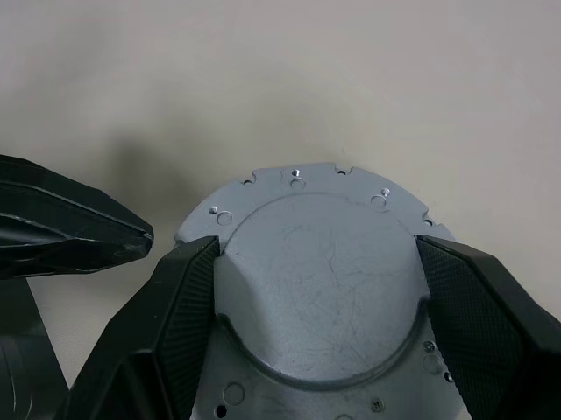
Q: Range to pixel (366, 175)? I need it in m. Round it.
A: The depth is 0.11 m.
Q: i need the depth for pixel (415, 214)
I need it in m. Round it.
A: About 0.11 m.
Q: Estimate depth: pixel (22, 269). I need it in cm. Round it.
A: 9 cm.
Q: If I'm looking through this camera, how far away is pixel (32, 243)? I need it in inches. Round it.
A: Its depth is about 3 in.
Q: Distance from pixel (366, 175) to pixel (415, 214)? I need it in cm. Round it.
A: It comes to 2 cm.
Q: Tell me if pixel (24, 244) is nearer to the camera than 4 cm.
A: No
